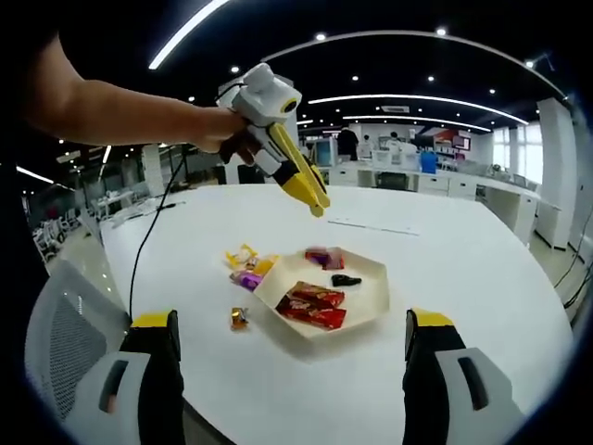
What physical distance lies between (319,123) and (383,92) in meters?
2.460

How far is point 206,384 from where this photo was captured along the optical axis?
0.155 metres

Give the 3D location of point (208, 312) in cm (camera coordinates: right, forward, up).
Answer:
(-13.7, 27.7, -14.1)

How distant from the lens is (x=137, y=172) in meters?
4.351

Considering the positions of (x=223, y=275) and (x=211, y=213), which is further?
(x=211, y=213)

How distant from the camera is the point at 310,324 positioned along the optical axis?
0.244m

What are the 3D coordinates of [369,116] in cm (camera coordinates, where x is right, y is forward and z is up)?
(244.5, 520.9, 352.2)

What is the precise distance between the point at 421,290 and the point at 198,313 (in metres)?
0.378

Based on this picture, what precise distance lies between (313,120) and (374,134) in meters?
2.086

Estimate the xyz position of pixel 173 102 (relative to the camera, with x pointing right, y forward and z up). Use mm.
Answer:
(-164, 191, 170)

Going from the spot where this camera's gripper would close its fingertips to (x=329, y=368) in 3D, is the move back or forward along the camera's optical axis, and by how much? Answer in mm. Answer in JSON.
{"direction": "forward", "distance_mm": 51}

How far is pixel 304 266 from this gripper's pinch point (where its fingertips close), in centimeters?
25.2

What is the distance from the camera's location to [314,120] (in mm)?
5745

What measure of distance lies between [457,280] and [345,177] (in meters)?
2.298

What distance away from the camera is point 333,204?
80.7cm

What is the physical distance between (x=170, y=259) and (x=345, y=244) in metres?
0.465

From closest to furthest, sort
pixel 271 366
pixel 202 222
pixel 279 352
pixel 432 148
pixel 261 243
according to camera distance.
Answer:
pixel 271 366 < pixel 279 352 < pixel 261 243 < pixel 202 222 < pixel 432 148

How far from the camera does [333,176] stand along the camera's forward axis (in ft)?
8.160

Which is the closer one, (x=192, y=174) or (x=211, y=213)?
(x=211, y=213)

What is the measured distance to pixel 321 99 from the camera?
4.496 meters

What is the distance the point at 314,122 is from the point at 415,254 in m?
6.427

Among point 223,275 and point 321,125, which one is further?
point 321,125

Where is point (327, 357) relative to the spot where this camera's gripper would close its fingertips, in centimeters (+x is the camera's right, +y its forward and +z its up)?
(3.0, 6.6, -10.2)

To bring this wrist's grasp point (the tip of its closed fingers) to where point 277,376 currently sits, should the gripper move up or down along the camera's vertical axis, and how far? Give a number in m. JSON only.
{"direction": "down", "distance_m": 0.115}

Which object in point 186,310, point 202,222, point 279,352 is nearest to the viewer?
point 279,352

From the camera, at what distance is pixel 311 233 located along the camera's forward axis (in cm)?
54.9

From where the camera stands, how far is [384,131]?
5442 mm
